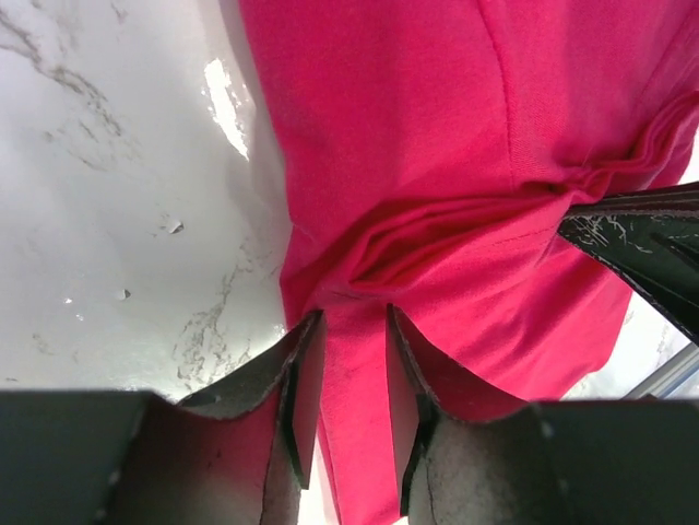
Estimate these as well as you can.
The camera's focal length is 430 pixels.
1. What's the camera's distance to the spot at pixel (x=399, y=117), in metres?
0.113 m
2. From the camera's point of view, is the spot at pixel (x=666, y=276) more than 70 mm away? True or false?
true
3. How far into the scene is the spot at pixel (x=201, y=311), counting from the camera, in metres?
0.127 m
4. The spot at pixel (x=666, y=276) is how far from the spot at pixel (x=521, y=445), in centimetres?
16.5 cm
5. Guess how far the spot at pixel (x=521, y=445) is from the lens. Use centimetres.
3.5 cm
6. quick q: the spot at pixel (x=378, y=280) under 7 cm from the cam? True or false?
false
